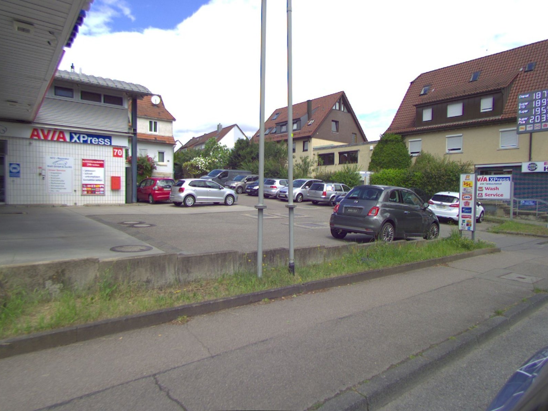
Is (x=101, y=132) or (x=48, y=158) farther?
(x=101, y=132)

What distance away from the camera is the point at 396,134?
31.6 metres

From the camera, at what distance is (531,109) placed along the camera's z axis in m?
16.8

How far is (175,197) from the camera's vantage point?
17.4 metres

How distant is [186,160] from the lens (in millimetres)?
38140

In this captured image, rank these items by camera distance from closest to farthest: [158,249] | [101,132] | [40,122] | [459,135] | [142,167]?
[158,249] → [40,122] → [101,132] → [459,135] → [142,167]

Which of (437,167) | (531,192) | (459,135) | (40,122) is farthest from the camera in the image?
(459,135)

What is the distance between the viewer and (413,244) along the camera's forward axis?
27.4 ft

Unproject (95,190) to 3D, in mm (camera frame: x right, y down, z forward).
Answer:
(-9140, -746, 16917)

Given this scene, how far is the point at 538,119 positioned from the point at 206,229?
55.1 feet

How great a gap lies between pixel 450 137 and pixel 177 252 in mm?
29409

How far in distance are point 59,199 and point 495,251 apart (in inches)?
694

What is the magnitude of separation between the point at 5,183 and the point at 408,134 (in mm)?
30435

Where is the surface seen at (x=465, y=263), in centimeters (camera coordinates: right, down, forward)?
(414, 122, 767)

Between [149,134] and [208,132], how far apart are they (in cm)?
3981

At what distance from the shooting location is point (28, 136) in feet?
49.1

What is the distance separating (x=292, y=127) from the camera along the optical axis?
544cm

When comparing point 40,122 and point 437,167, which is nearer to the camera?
point 40,122

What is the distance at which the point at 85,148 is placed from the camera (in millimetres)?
16586

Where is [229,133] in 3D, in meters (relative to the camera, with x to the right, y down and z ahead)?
(-8.33, -12.98, 63.00)

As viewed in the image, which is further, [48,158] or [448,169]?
[448,169]

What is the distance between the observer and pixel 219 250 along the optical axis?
5993 millimetres

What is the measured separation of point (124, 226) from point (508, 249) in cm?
1082
